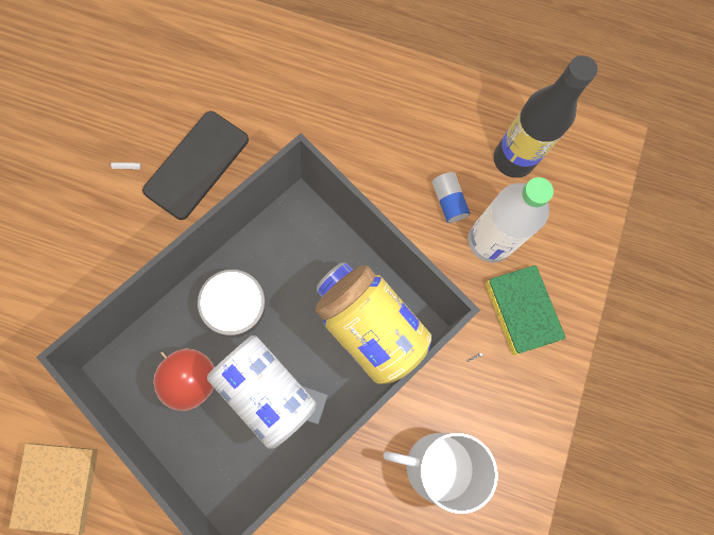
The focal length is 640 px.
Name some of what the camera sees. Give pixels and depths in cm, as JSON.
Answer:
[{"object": "battery", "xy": [451, 197], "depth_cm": 86.6}, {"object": "can", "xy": [232, 304], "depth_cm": 80.0}, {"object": "bottle", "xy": [543, 120], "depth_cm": 77.1}]

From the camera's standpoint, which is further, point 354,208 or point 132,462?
point 354,208

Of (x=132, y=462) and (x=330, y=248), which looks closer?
(x=132, y=462)

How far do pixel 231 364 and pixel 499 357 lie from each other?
36.1 centimetres

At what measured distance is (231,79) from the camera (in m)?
0.921

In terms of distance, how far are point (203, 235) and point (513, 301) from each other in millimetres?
404

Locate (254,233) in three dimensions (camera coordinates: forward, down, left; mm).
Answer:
(862, -47, 139)

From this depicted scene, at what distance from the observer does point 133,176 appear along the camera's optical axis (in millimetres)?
872

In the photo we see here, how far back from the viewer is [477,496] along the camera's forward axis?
2.428ft

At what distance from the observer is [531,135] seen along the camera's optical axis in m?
0.801

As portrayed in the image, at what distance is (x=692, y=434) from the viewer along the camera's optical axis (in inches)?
62.98

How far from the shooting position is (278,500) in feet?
2.197

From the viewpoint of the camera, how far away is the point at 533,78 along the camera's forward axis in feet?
5.953

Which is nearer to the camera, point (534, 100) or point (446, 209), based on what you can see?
point (534, 100)

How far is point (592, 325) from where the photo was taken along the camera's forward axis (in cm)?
87.0

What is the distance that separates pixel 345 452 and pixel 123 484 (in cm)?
27.7

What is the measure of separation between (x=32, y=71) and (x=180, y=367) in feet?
1.668

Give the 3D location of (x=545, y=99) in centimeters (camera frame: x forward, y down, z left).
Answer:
(75.7, -19.4, -21.7)
